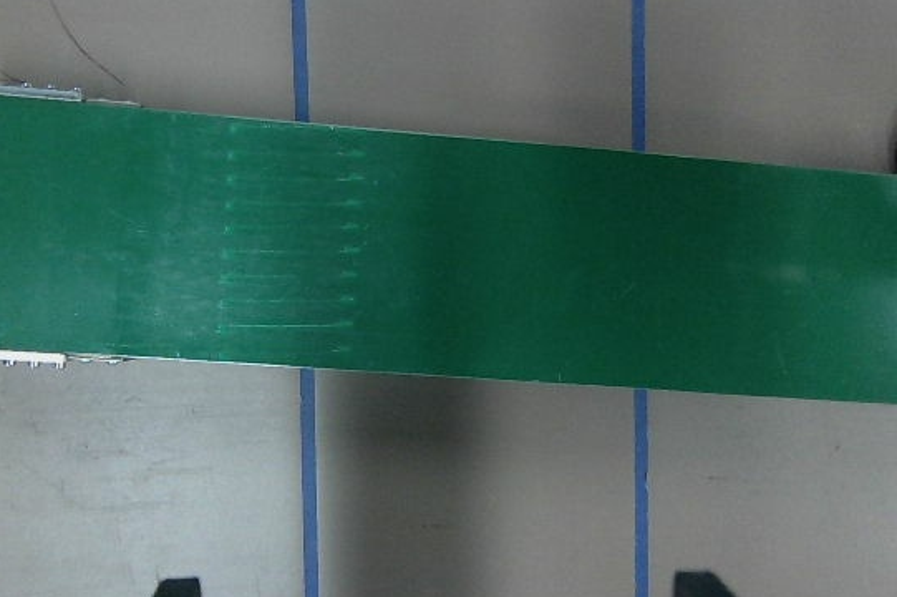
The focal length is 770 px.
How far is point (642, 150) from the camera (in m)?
0.56
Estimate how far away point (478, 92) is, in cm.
54.6
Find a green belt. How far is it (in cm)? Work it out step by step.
Location: (128, 231)
Edge pixels: (414, 373), (427, 136)
Span in pixels = sqrt((427 - 414)^2 + (373 - 136)^2) = 237 px
Real span ≈ 14.7 cm
Depth = focal length * real span / span in pixels = 770 * 14.7 / 237 = 47.8 cm
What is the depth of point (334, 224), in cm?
47.0
